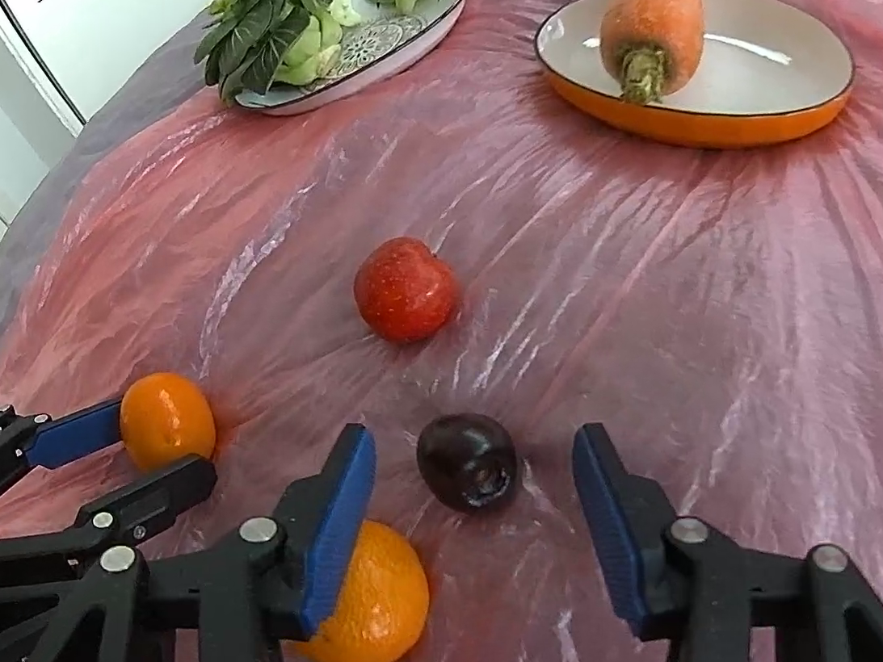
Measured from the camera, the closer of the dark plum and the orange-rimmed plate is the dark plum.
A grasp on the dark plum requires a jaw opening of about 2.7 centimetres.
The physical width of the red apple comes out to 3.2 centimetres.
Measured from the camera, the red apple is 15.4 centimetres away.
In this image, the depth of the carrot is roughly 18.2 centimetres.
